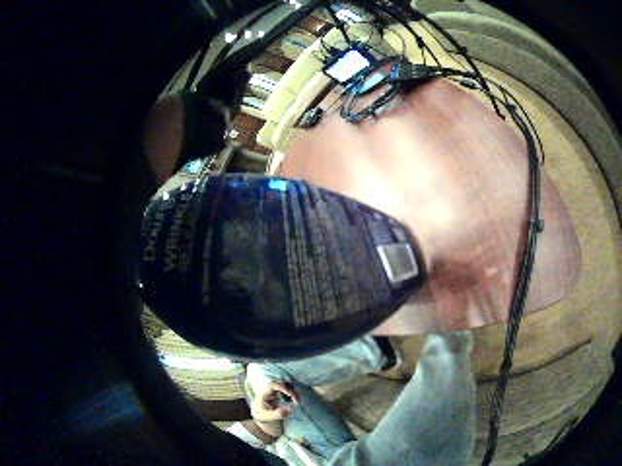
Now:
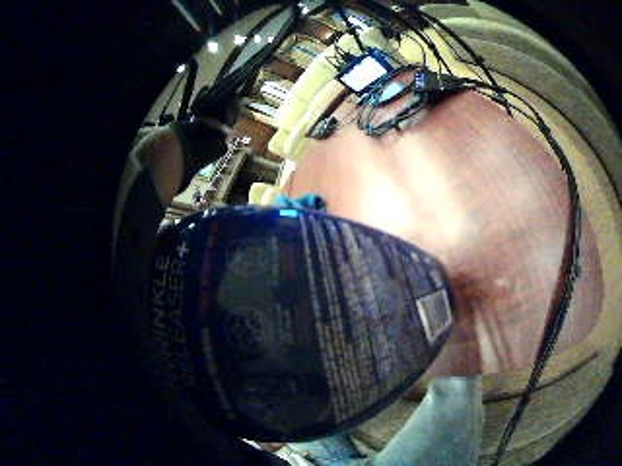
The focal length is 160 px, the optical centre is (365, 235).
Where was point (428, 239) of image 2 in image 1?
[399, 211]
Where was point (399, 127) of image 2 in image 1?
[376, 113]
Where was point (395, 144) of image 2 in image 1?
[373, 129]
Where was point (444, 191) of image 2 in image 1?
[413, 168]
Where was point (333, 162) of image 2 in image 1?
[318, 149]
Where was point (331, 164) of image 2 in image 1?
[316, 151]
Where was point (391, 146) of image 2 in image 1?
[369, 131]
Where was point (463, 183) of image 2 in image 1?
[430, 160]
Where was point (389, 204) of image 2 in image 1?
[366, 183]
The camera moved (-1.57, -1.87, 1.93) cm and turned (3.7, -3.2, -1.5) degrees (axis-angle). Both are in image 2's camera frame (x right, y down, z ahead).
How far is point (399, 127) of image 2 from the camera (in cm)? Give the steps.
In image 1: (376, 113)
Lens distortion: too large to triangulate
Estimated depth ≈ 21.6 cm
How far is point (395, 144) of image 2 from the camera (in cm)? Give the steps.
In image 1: (373, 129)
Lens distortion: too large to triangulate
Estimated depth ≈ 21.8 cm
